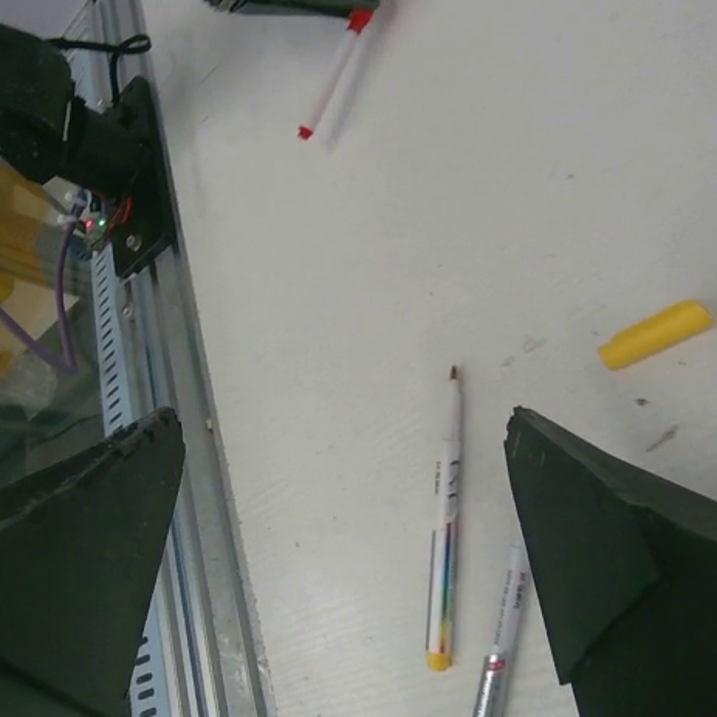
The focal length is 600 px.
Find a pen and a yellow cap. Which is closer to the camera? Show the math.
Pen: at (446, 473), depth ≈ 28.1 cm
Yellow cap: at (680, 321), depth ≈ 23.0 cm
Depths: 23.0 < 28.1
Closer: yellow cap
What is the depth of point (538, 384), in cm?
26.8
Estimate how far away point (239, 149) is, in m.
0.44
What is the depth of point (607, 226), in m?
0.27
